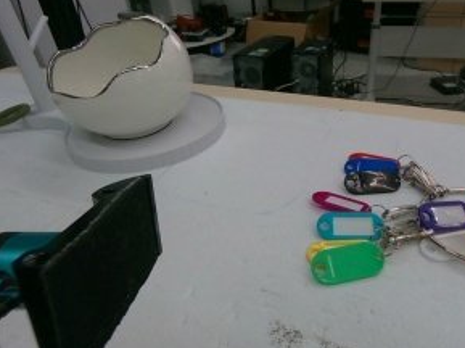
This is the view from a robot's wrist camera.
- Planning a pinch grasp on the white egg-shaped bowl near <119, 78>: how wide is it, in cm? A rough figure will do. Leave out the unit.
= 12
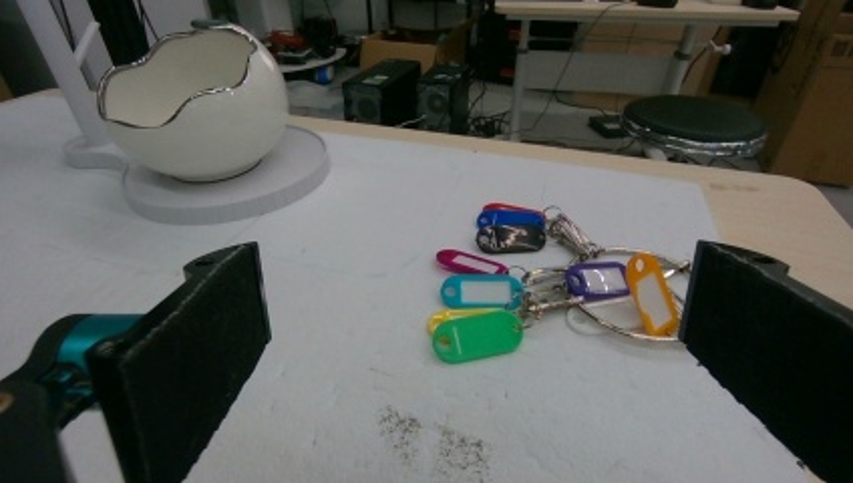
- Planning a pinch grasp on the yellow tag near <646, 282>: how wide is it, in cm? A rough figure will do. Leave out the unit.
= 2
